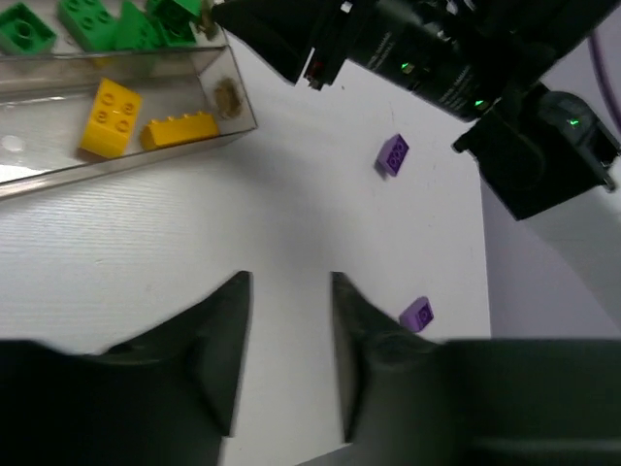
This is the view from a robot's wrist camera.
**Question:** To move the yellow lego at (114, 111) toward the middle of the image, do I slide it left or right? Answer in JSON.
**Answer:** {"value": "right"}

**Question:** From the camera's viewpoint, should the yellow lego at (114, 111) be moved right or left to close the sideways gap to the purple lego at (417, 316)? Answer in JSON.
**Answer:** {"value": "right"}

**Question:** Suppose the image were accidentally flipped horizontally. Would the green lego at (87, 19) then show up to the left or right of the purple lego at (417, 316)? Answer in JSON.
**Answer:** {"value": "right"}

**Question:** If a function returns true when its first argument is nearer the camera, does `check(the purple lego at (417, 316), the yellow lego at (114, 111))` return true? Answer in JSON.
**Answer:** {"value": "no"}

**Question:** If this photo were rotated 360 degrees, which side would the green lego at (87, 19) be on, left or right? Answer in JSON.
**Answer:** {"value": "left"}

